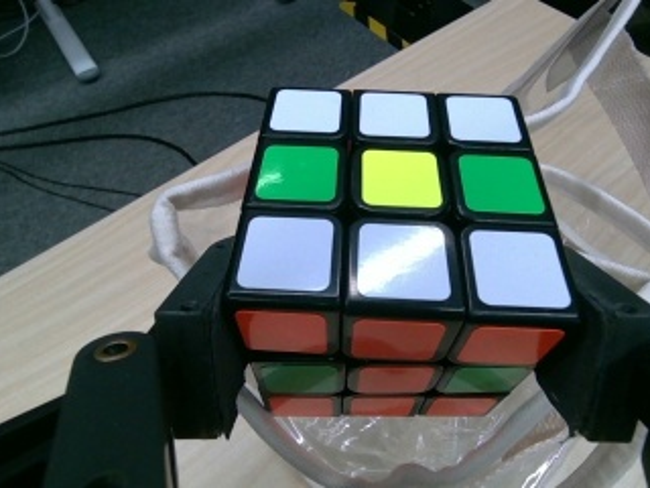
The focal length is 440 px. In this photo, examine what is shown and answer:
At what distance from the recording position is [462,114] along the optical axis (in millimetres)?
95

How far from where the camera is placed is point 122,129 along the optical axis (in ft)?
4.310

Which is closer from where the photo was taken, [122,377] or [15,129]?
[122,377]

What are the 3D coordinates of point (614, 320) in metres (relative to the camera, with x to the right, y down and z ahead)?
(0.045, 0.012, 0.065)

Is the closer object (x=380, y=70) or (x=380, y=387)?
(x=380, y=387)

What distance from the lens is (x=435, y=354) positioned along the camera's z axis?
0.266 feet

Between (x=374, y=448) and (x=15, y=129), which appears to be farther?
(x=15, y=129)

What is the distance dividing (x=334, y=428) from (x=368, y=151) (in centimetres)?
21.2

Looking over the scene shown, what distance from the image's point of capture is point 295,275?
0.243 ft

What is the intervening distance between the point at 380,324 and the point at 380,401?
42 mm

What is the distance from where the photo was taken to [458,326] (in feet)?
0.235

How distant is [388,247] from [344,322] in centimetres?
1.5

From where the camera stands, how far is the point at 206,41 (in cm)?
153.7

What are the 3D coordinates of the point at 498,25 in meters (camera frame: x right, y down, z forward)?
(0.195, -0.245, 0.481)

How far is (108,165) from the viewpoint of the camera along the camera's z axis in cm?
124.1

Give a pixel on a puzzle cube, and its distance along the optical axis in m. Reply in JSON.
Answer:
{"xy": [395, 245], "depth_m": 0.077}

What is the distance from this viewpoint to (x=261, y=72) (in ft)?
4.729
